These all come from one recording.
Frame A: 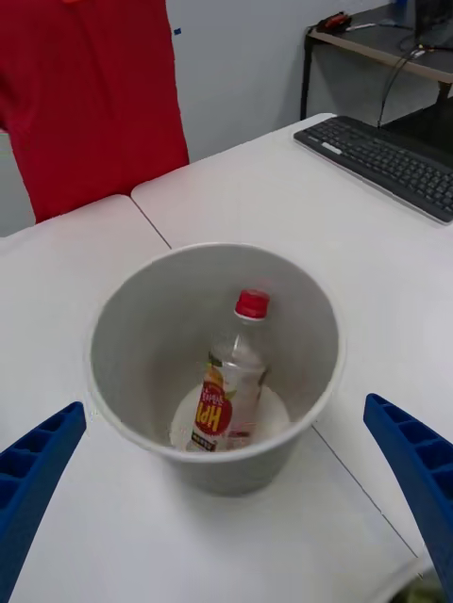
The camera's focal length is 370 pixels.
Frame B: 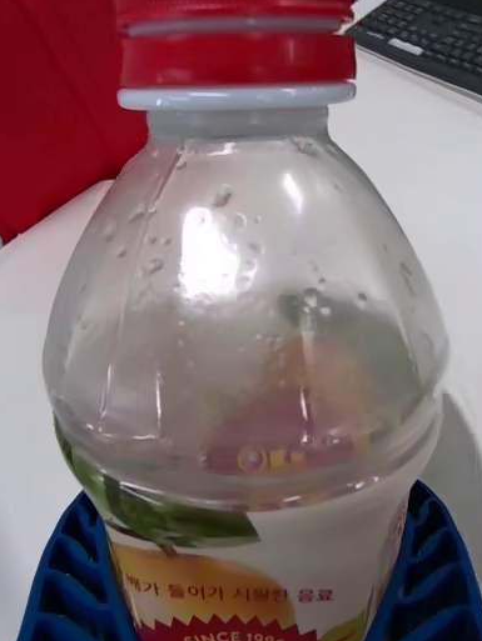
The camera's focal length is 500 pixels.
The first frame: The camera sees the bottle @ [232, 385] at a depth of 14.3 in.
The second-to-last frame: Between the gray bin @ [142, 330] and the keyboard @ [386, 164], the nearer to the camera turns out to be the gray bin.
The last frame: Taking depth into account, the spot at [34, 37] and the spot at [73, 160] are 6.8 in apart.
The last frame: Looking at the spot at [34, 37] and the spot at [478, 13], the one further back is the spot at [478, 13].
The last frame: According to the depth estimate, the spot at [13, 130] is 24.5 in from the camera.
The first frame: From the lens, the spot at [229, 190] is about 31.6 in away.
